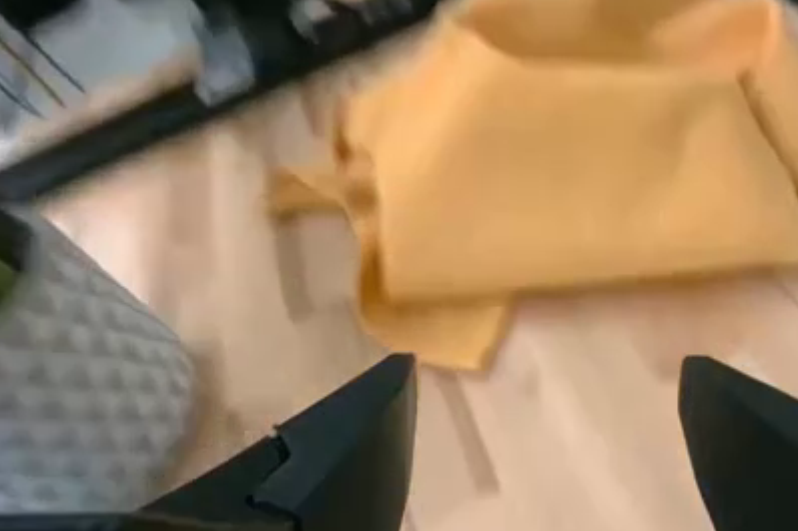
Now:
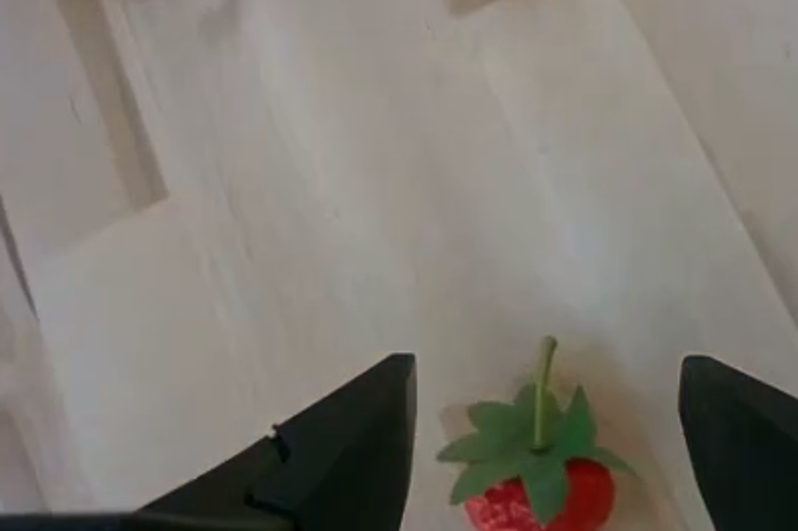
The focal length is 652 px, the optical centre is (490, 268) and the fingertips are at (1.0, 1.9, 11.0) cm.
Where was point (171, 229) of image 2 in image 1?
[505, 515]
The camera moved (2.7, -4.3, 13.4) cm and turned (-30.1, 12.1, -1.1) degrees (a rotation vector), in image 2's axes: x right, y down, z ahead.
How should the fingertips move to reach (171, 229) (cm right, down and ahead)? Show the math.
Match in image 1: (505, 515)
Lens distortion: small
Without the rotation = (505, 515) rotated by (30.1, -12.1, 1.1) degrees = (364, 159)
Disparity in x = 364 - 171 = 193 px
Pixels from centre = 364 - 490 = -126 px
Depth = (focal length * move right - pixels from centre * move ahead) / disparity = (652 * 2.7 - (-126) * 13.4) / 193 = (1760.4 - (-1688.4)) / 193 = 3448.8 / 193 = 17.9 cm
Right of the camera = (x - centre x) * depth / focal length = (171 - 490) * 17.9 / 652 = -8.8 cm
Down from the camera = (y - centre y) * depth / focal length = (229 - 268) * 17.9 / 652 = -1.1 cm
Offset = (right, down, depth) - fingertips = (-8.8, -1.1, 17.9) - (1.0, 1.9, 11.0) = (-9.8, -3.0, 6.9) cm
Is that point where the fingertips would close? no
